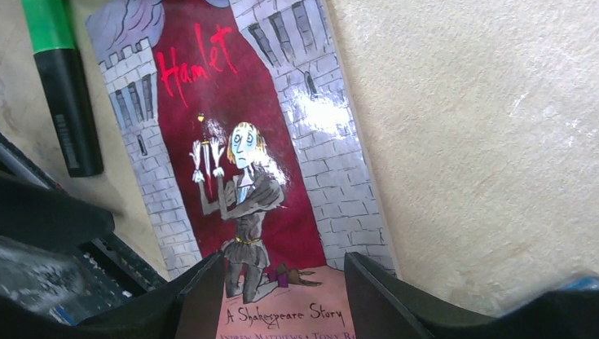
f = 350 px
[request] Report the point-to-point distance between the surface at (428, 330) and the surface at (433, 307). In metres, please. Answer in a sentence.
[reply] Going straight from the surface at (428, 330) to the surface at (433, 307) covers 0.019 m.
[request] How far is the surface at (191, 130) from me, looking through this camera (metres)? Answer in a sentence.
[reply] The camera sees the surface at (191, 130) at a depth of 0.175 m.
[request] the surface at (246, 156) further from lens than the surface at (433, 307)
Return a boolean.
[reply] true
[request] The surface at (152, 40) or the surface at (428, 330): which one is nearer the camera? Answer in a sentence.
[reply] Between the surface at (428, 330) and the surface at (152, 40), the nearer to the camera turns out to be the surface at (428, 330).
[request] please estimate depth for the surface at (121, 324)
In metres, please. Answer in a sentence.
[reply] The surface at (121, 324) appears at a camera distance of 0.062 m.
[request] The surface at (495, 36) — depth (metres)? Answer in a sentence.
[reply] Looking through the camera, the surface at (495, 36) is about 0.121 m away.
